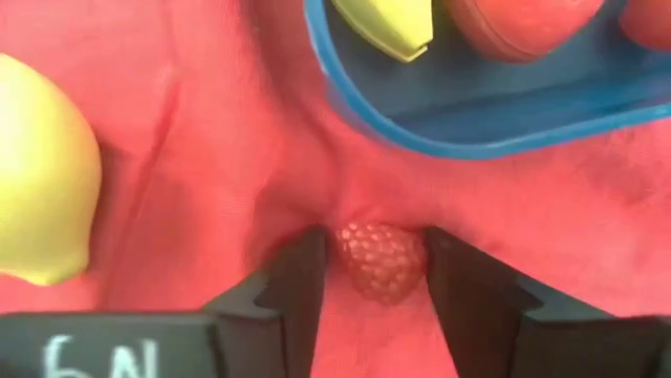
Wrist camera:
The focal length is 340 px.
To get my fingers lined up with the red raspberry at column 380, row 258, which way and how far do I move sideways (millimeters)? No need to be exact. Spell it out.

three millimetres to the right

